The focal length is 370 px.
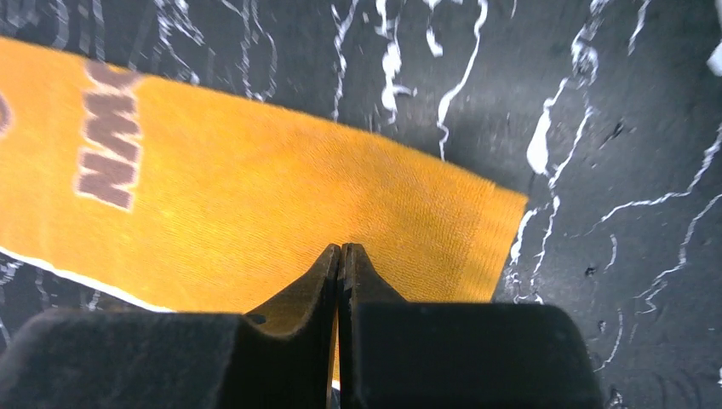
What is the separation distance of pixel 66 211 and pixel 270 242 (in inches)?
5.23

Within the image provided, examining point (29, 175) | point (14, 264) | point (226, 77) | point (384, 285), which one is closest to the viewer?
point (384, 285)

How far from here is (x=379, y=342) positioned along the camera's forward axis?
3.6 centimetres

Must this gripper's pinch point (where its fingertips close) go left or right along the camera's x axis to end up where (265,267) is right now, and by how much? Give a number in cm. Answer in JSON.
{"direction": "left", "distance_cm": 4.2}

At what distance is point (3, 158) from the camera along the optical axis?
218 millimetres

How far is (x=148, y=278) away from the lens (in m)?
0.213

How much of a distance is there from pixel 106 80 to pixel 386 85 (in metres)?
0.150

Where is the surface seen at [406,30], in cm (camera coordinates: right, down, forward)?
(2.0, -7.9, 16.4)

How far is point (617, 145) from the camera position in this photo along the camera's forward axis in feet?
0.499

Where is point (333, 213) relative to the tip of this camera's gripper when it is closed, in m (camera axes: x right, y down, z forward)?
(-0.005, -0.015, 0.028)

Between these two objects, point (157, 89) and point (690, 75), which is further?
point (157, 89)

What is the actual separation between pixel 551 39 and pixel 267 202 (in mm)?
146

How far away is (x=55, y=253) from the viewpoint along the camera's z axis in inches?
8.90

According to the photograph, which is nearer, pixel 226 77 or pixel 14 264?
pixel 226 77

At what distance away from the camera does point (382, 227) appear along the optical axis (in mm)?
171

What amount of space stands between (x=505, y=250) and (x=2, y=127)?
0.946ft

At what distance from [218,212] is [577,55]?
0.595ft

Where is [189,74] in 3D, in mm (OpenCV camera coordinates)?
(-90, -70, 192)

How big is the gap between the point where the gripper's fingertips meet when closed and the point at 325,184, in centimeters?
4.0

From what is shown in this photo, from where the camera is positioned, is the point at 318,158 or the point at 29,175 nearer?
the point at 318,158

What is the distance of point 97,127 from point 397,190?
0.170 meters

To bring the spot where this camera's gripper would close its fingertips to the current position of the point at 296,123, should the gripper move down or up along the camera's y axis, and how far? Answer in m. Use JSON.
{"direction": "up", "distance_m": 0.059}

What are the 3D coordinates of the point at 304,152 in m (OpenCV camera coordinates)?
(-0.027, -0.027, 0.178)

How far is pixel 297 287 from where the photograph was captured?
9.6cm

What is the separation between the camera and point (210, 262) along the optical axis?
0.200 meters

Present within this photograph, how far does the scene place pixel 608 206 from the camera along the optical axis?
157 mm

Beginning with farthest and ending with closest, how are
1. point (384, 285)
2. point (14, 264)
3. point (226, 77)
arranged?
point (14, 264)
point (226, 77)
point (384, 285)
